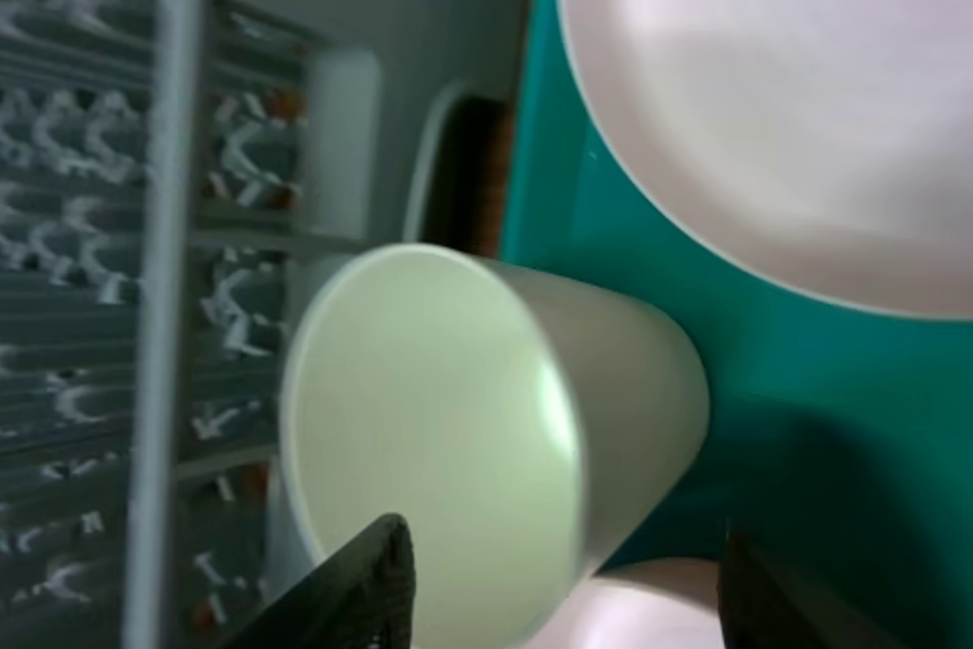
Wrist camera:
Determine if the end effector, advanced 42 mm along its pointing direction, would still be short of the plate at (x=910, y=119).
yes
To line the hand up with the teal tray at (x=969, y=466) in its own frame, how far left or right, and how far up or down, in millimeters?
right: 93 mm / down: 24 mm
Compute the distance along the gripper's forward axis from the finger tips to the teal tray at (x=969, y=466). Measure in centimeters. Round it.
5 cm
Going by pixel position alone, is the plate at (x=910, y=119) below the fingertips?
no
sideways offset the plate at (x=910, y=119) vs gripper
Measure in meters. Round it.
right: 0.08 m
